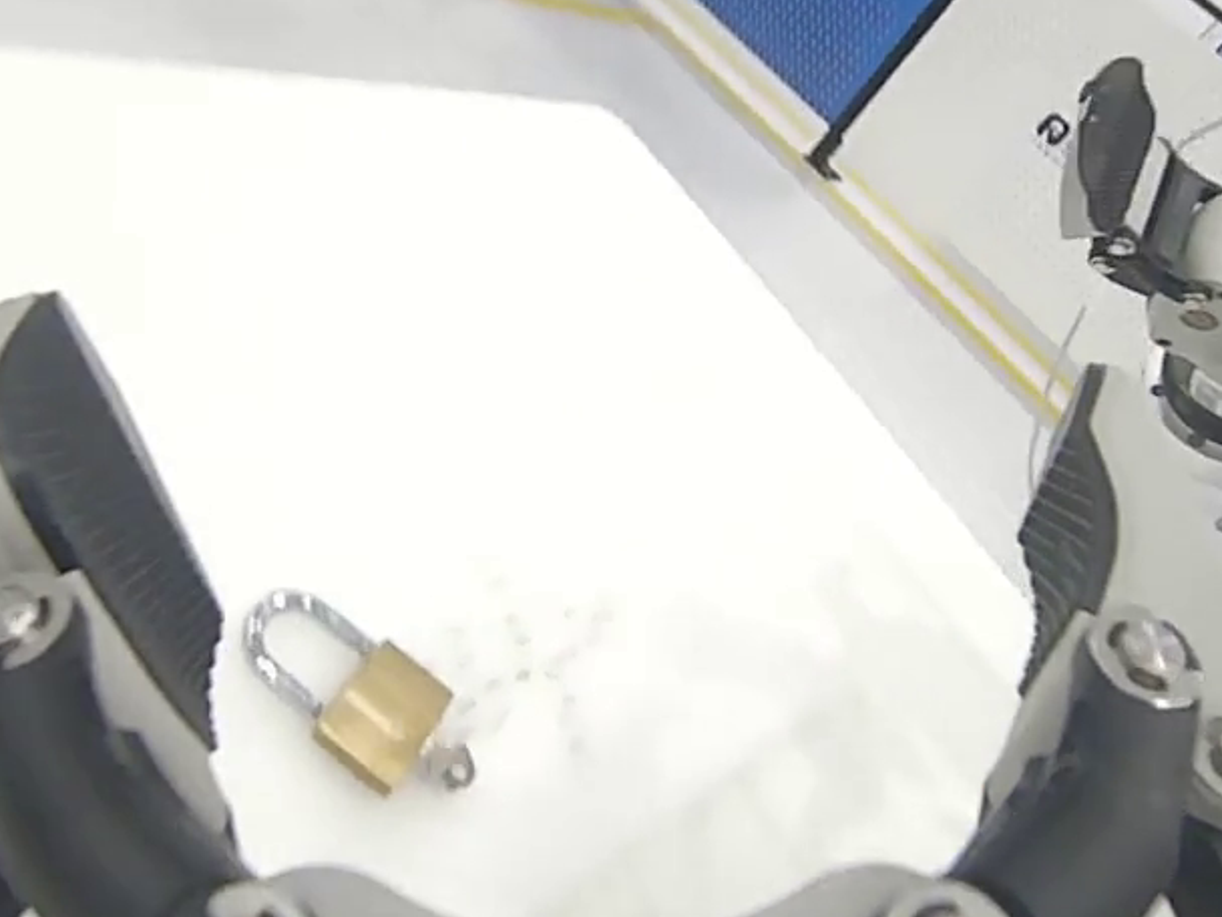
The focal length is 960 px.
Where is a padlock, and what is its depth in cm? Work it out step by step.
Location: (378, 724)
Edge pixels: (259, 601), (462, 787)
Span in the image = √((462 − 259)² + (787 − 601)²) = 275 px
Physical span ≈ 9.8 cm
Depth = focal length × physical span ÷ span in the image = 960 × 9.8 ÷ 275 = 34.2 cm
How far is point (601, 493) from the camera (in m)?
0.490
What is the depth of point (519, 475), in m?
0.466
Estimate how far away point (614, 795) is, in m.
0.372
